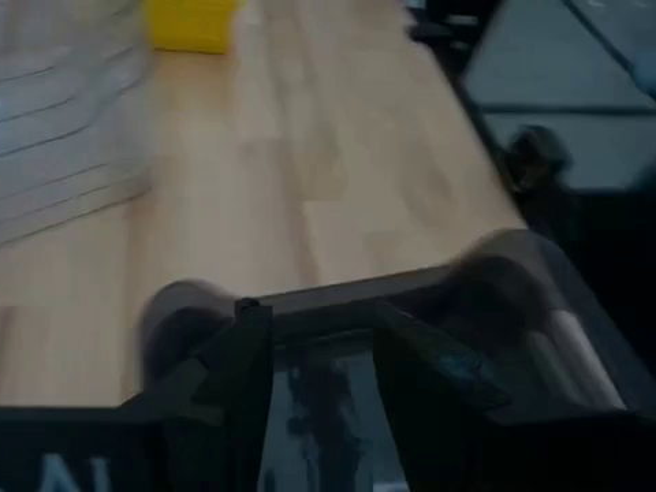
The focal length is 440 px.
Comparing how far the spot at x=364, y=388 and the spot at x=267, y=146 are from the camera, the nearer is the spot at x=364, y=388.
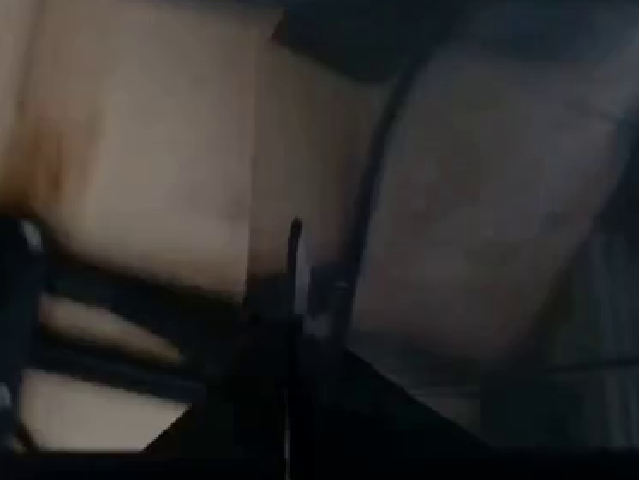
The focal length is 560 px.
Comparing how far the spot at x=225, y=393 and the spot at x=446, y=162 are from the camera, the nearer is the spot at x=225, y=393.
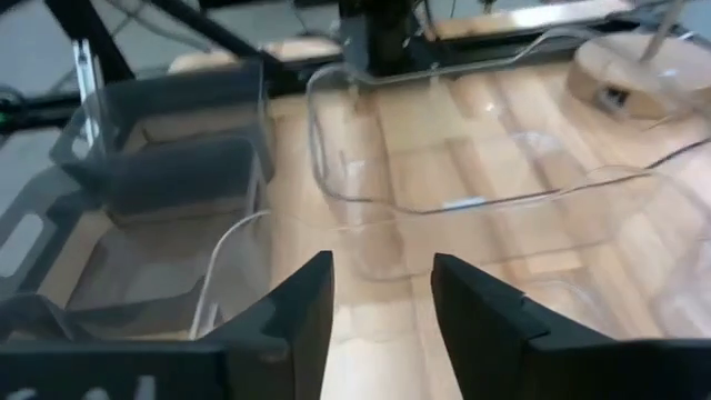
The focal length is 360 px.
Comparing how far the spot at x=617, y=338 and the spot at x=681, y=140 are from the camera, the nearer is the spot at x=617, y=338.
